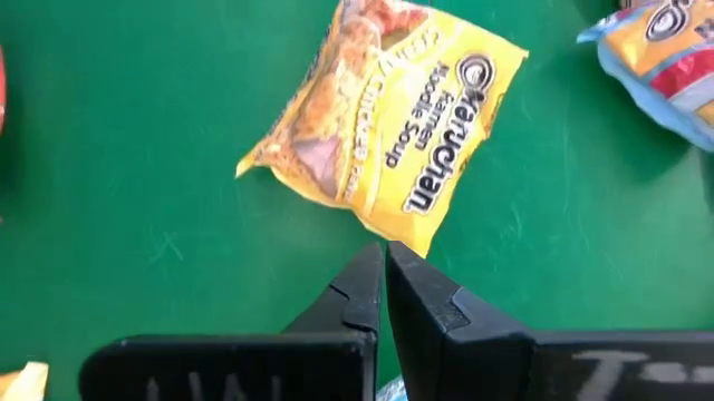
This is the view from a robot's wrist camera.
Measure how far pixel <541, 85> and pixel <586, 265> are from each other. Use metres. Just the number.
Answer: 0.120
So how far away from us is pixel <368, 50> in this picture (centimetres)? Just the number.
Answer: 19.7
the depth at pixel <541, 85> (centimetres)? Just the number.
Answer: 23.8
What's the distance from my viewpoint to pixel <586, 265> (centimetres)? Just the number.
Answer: 22.4
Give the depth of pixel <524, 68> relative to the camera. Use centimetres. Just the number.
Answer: 24.0
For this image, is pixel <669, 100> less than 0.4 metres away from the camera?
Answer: Yep.
